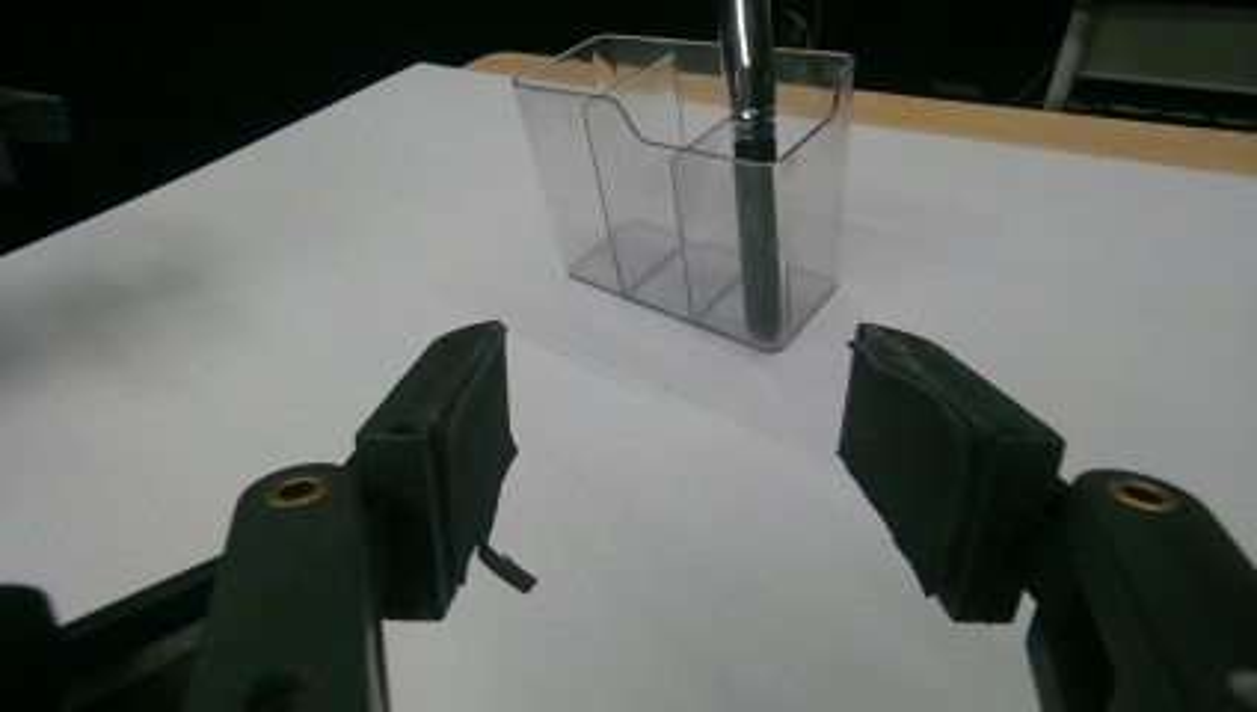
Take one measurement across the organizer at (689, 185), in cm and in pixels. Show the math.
True span ≈ 13.8 cm
Edge pixels: (674, 39), (760, 348)
Span in pixels = sqrt((760 - 674)^2 + (348 - 39)^2) = 321 px
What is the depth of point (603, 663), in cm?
18.8
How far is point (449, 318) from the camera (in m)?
0.33
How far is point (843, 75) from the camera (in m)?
0.23
